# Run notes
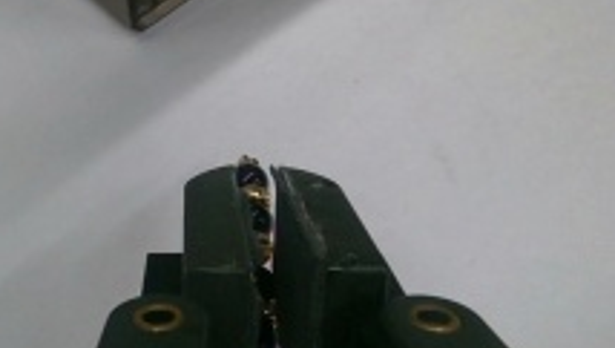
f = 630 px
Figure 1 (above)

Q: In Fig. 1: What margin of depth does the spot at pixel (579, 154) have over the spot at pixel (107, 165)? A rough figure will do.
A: 0.02 m
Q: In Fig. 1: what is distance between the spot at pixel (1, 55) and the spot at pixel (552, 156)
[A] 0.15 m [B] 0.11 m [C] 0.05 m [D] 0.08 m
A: A
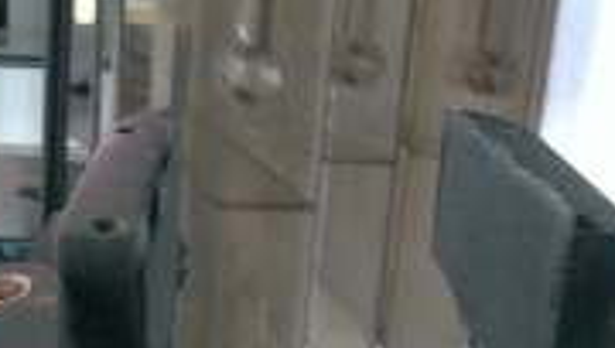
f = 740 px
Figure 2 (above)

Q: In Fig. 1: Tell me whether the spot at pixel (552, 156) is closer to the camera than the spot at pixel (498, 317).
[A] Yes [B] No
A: B
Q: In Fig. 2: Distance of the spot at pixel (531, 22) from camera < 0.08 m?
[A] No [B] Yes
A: A
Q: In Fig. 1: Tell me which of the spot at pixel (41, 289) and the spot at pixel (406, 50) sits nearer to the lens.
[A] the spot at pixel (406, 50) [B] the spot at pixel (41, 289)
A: B
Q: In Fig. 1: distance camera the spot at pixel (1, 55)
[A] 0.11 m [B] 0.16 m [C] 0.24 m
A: B
